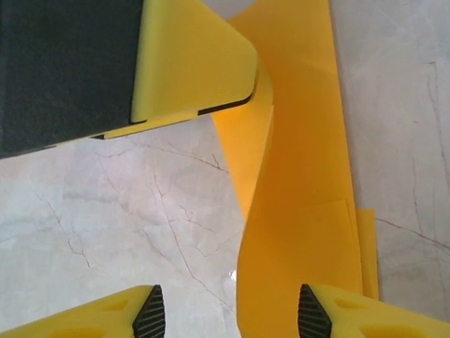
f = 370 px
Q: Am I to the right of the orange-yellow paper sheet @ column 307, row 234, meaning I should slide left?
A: No.
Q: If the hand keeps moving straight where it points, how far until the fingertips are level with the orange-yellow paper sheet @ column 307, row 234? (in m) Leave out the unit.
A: 0.041
